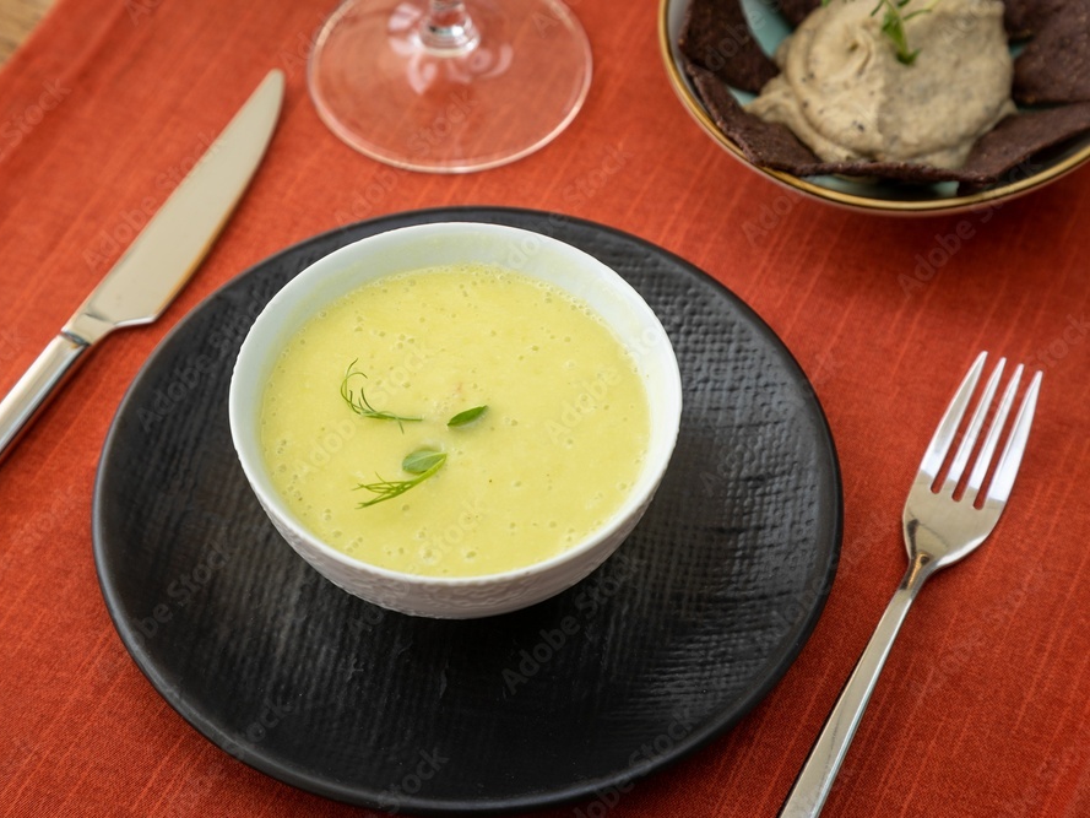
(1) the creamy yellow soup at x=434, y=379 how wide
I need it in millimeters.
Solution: Around 99mm.
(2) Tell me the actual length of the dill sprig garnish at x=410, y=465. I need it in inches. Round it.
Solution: Around 1in.
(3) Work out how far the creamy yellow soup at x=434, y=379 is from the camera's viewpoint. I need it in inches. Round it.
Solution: Around 19in.
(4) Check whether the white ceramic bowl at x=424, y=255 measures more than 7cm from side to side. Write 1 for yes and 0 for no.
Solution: 1
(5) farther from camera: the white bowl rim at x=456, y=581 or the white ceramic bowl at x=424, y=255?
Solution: The white ceramic bowl.
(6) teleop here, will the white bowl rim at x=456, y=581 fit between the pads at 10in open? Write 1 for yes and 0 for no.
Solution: 1
